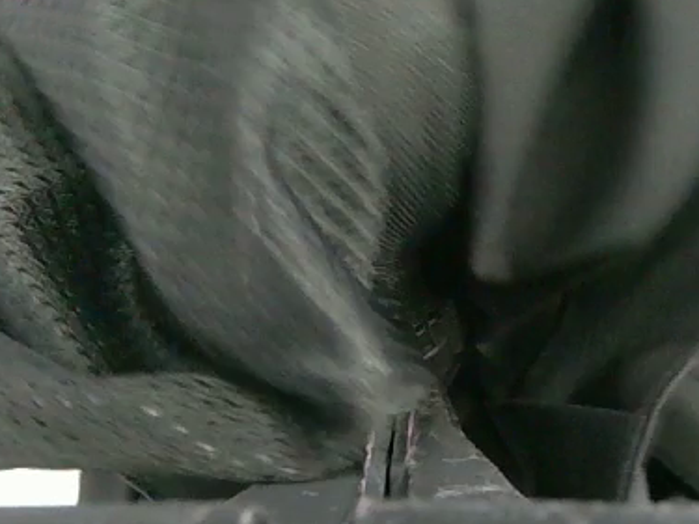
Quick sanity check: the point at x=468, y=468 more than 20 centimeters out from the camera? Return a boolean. false
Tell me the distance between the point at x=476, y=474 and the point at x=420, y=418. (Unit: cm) 2.3
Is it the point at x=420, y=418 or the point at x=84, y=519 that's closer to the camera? point at x=84, y=519
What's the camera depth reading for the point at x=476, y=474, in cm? 8.9
